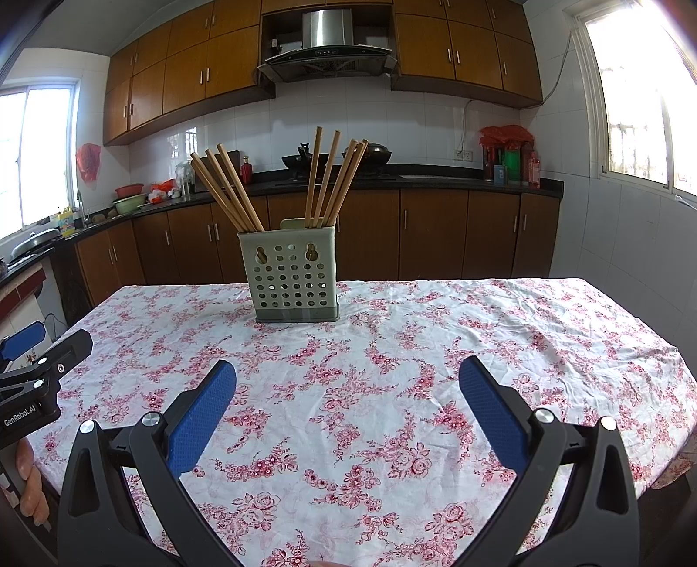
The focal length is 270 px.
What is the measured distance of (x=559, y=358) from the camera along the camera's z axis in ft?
0.861

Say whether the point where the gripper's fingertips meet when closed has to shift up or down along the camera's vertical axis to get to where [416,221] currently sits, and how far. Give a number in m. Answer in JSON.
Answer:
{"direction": "up", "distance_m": 0.390}

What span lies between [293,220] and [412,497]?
0.371 meters

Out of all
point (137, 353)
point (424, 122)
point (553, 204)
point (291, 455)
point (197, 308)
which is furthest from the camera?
point (424, 122)

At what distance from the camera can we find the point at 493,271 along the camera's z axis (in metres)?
1.578

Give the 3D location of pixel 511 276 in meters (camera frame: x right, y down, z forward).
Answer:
(1.108, -0.048, 1.584)

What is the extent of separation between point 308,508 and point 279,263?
29.2 centimetres

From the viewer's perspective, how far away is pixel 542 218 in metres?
1.409

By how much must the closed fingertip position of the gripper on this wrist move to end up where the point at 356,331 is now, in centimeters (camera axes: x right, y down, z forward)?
(1.1, 3.0, 24.3)

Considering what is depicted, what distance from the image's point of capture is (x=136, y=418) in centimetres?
20.2

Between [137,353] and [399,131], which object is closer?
[137,353]

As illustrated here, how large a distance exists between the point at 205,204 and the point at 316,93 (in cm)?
115.1

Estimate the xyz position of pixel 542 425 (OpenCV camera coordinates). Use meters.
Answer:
(0.058, 0.043, 0.057)

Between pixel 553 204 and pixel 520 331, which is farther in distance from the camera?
pixel 553 204

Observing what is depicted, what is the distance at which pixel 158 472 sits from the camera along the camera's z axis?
4.2 centimetres

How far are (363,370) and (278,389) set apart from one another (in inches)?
3.83

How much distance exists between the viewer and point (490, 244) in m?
1.505

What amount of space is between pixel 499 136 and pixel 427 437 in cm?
209.3

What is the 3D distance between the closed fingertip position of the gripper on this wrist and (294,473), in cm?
13.7

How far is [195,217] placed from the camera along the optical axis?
4.842ft

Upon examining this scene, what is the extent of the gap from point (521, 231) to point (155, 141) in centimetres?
307.4

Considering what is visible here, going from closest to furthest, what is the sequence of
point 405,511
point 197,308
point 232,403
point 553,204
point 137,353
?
point 405,511, point 232,403, point 137,353, point 197,308, point 553,204

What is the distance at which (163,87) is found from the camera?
4.086 feet

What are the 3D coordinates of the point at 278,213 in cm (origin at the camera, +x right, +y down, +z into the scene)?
(-39.7, -40.2, 146.9)

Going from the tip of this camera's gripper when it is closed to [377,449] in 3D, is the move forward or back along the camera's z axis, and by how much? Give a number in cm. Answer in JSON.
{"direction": "forward", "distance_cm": 7.1}

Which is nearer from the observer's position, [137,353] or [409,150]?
[137,353]

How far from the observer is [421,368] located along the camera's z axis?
294 millimetres
